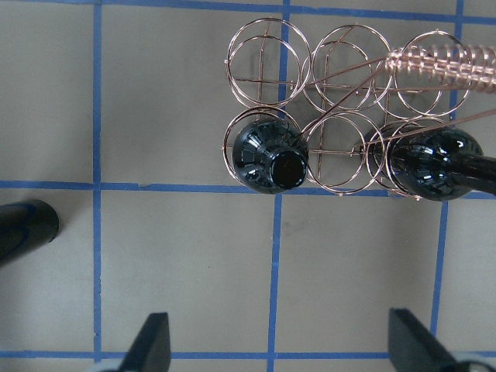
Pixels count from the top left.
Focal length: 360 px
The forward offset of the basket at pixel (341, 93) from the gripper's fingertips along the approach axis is 34 centimeters.
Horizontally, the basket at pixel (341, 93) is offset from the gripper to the right.
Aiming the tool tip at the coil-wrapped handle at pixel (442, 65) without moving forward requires 8 centimeters right and 11 centimeters up.
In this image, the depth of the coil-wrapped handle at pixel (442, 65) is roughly 17 centimeters.
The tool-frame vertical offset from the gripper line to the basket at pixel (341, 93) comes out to 15 centimeters up.
